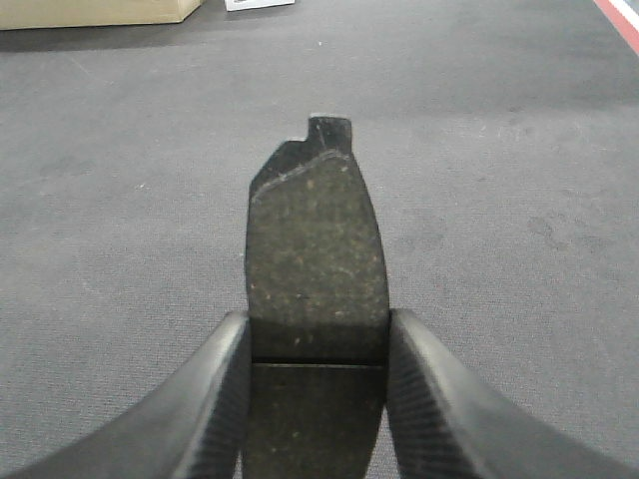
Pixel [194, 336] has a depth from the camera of 0.399 metres.
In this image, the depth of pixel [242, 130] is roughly 0.643 metres.
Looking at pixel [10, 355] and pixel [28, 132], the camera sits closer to pixel [10, 355].
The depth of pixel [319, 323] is 0.120 metres.
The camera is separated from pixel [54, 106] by 0.762 metres.
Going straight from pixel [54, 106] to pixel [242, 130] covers 0.333 metres.
